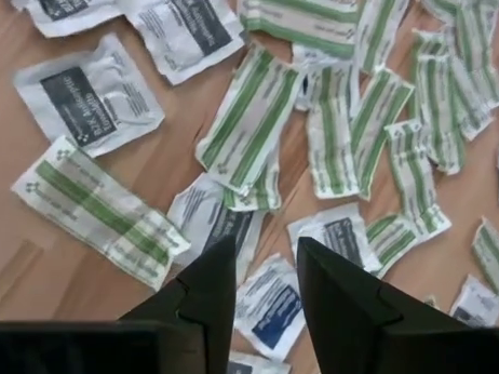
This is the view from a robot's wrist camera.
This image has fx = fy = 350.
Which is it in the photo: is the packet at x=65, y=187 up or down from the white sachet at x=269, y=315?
up
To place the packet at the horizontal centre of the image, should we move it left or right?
right
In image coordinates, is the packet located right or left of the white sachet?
left
